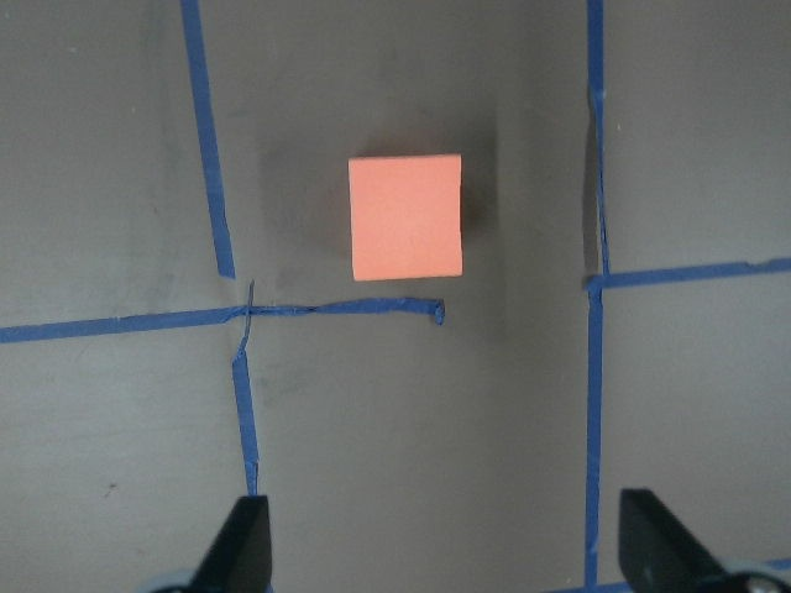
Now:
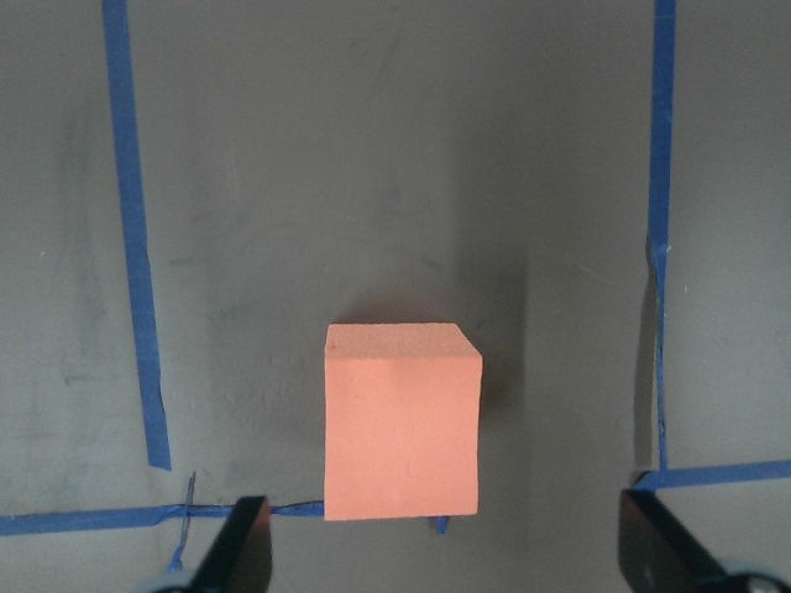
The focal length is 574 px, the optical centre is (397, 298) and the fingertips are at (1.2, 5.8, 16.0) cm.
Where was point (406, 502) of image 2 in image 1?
[411, 265]
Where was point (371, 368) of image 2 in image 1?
[382, 170]
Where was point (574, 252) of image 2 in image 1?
[531, 99]
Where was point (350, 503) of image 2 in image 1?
[372, 267]
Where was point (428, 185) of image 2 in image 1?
[418, 50]
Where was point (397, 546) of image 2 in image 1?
[406, 337]
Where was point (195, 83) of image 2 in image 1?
out of view
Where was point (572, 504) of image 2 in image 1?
[538, 301]
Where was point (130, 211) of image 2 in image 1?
[197, 76]
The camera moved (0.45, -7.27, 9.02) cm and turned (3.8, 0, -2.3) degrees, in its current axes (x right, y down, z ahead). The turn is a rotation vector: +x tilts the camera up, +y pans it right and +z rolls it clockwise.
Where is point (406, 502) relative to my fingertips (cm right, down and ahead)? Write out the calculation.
In image 1: (411, 265)
Lens distortion: small
With the camera's turn undone = (411, 265) rotated by (-3.8, 0, 2.3) degrees = (412, 304)
Disparity in y = 304 − 502 = -198 px
Pixels from centre = 304 − 298 = 6 px
Depth = (focal length × move down − pixels from centre × move ahead) ÷ disparity = (574 × (-7.27) − 6 × 9.02) ÷ (-198) = (-4172.98 − 54.12) ÷ (-198) = -4227.1 ÷ (-198) = 21.3 cm
Right of the camera = (x − centre x) × depth ÷ focal length = (406 − 397) × 21.3 ÷ 574 = 0.3 cm
Down from the camera = (y − centre y) × depth ÷ focal length = (502 − 298) × 21.3 ÷ 574 = 7.6 cm
From the fingertips = (right, down, depth) − fingertips = (0.3, 7.6, 21.3) − (1.2, 5.8, 16.0) = (-0.9, 1.8, 5.3) cm
Between the fingers? no
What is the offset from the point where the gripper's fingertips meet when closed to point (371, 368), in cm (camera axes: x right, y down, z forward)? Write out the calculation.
In image 1: (382, 170)
Lens distortion: small
With the camera's turn undone = (382, 170) rotated by (-3.8, 0, 2.3) degrees = (387, 209)
Disparity in y = 209 − 368 = -159 px
Pixels from centre = 209 − 298 = -89 px
Depth = (focal length × move down − pixels from centre × move ahead) ÷ disparity = (574 × (-7.27) − (-89) × 9.02) ÷ (-159) = (-4172.98 − (-802.78)) ÷ (-159) = -3370.2 ÷ (-159) = 21.2 cm
Right of the camera = (x − centre x) × depth ÷ focal length = (371 − 397) × 21.2 ÷ 574 = -1.0 cm
Down from the camera = (y − centre y) × depth ÷ focal length = (368 − 298) × 21.2 ÷ 574 = 2.6 cm
From the fingertips = (right, down, depth) − fingertips = (-1.0, 2.6, 21.2) − (1.2, 5.8, 16.0) = (-2.2, -3.2, 5.2) cm
Between the fingers? no
